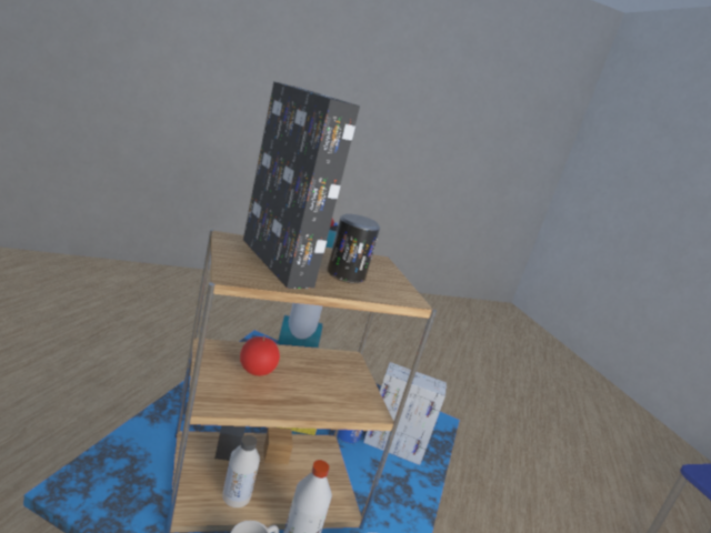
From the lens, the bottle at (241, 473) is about 0.939 meters away.
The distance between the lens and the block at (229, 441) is 1.050 meters.
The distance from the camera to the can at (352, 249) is 0.843 meters.
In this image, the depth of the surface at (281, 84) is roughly 0.806 meters.
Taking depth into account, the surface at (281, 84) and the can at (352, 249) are 0.305 meters apart.
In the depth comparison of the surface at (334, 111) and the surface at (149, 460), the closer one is the surface at (334, 111).
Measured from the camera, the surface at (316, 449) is 1.174 meters away.
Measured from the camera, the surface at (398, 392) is 1.200 meters away.
